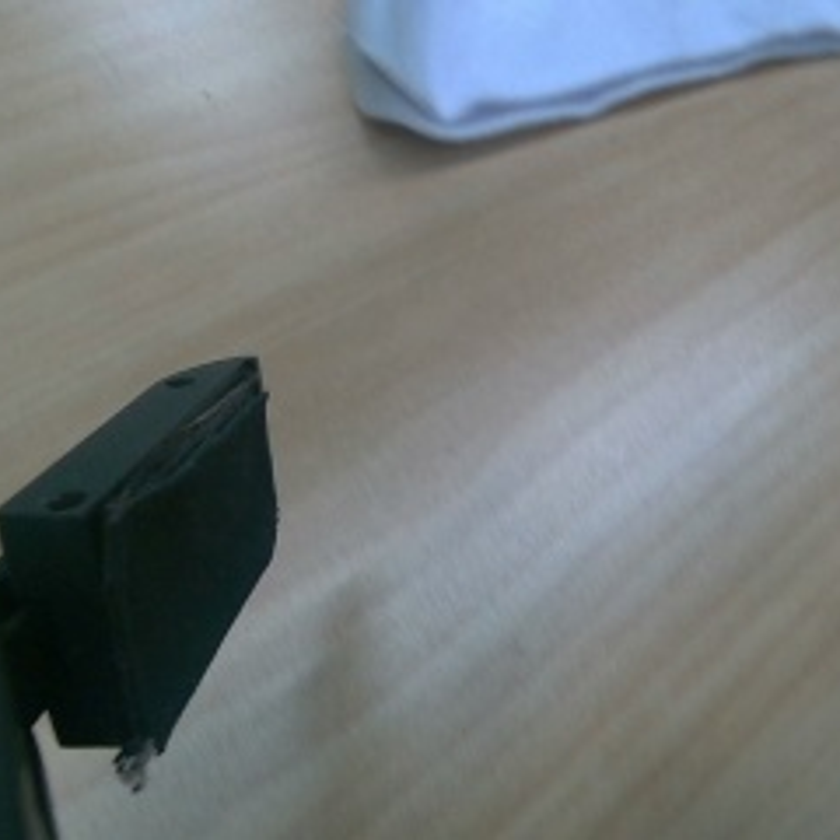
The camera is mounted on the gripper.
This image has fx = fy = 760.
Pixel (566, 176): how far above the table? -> ~0.0 centimeters
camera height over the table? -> ~13.8 centimeters
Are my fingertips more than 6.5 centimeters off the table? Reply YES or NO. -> NO
